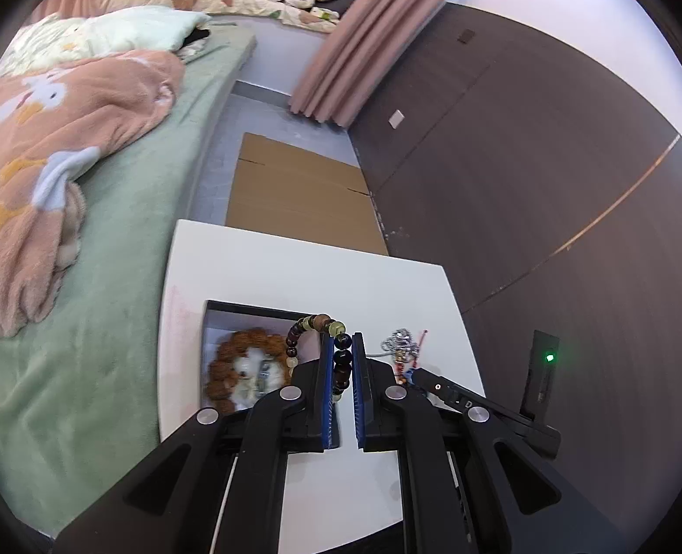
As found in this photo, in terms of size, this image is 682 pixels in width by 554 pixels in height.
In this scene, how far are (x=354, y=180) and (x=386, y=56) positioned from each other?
807 mm

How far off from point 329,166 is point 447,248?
773 mm

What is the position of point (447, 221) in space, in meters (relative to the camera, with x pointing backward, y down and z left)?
(-0.921, -0.202, -0.391)

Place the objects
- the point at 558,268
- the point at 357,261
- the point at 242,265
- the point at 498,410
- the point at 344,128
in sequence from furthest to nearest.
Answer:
1. the point at 344,128
2. the point at 558,268
3. the point at 357,261
4. the point at 242,265
5. the point at 498,410

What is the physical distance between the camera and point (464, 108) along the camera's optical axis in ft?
2.795

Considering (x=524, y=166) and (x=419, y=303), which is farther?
(x=524, y=166)

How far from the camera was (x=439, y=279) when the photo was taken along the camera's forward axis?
1.523ft

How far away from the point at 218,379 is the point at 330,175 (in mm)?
1248

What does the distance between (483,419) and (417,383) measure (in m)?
0.219

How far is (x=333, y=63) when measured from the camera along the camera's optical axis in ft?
3.705

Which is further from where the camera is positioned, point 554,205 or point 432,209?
point 432,209

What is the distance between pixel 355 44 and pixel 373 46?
0.102m

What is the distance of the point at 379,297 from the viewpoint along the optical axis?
1.215 ft

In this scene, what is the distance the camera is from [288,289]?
0.996 ft

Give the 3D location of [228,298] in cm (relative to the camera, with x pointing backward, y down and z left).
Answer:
(-25.9, 2.2, 11.6)

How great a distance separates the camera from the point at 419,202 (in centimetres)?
105.3

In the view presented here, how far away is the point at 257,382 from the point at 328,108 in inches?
63.72

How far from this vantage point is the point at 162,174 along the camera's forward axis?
29.0 centimetres

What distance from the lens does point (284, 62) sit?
118.9 cm

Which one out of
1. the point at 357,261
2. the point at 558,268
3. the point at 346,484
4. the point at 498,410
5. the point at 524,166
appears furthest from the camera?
the point at 524,166

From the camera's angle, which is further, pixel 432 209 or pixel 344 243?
pixel 344 243

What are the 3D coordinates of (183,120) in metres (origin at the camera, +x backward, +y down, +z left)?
(-0.362, -0.282, 0.285)

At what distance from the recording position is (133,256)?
22.2cm
